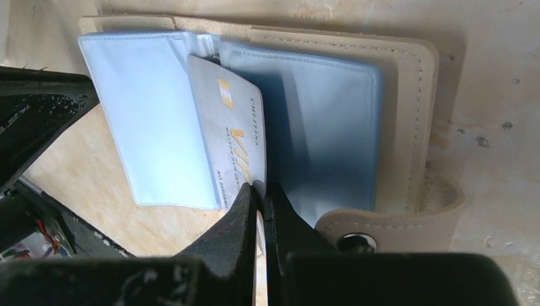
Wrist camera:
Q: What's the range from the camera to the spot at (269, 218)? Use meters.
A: ~0.103 m.
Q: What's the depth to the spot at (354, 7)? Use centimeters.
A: ~9.7 cm.
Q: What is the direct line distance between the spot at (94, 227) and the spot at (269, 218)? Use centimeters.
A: ~35.2 cm.
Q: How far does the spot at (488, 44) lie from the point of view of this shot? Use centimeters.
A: ~8.3 cm.
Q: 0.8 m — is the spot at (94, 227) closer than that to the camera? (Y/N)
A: Y.
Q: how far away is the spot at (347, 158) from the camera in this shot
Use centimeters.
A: ~11.5 cm.
